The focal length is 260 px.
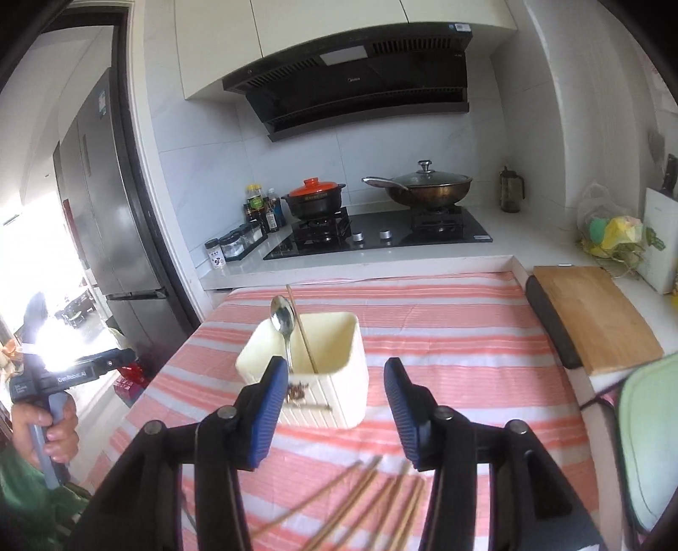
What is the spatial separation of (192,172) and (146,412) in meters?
0.847

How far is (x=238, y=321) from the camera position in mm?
666

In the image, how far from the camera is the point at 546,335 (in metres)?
0.380

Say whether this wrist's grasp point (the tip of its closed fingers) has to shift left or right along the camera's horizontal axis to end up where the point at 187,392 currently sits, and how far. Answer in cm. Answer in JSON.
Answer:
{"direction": "left", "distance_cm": 31.0}

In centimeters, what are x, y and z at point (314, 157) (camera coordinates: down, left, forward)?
(-64.1, 9.6, 111.2)

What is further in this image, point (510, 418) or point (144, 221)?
point (144, 221)

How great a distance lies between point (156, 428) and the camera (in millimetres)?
68

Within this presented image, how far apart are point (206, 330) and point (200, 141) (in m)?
0.779

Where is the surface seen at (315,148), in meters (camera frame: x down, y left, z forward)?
(-0.679, 0.092, 1.088)

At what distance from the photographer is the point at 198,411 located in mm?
411

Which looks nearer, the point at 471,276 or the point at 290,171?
the point at 471,276

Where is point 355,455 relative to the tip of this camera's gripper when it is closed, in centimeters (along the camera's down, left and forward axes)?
(18.4, -2.8, 17.4)

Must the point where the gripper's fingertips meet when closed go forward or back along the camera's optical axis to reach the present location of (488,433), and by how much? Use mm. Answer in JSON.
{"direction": "back", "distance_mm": 57}

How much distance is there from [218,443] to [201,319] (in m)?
0.964

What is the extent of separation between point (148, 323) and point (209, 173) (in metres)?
0.806

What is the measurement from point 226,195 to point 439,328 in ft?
3.326

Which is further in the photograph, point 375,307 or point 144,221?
point 144,221

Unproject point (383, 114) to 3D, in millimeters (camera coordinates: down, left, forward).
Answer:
(-727, -200, 867)

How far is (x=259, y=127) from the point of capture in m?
1.076

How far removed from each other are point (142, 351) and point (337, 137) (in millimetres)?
1676

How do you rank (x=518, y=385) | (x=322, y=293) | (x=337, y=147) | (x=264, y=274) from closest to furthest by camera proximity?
(x=518, y=385)
(x=322, y=293)
(x=264, y=274)
(x=337, y=147)

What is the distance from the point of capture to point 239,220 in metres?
1.126

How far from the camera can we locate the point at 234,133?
3.419 feet

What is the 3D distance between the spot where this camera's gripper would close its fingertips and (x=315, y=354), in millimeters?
296

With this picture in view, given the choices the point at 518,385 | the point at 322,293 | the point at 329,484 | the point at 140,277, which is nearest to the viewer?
the point at 329,484

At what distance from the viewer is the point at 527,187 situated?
744 millimetres

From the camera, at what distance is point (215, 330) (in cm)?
64.6
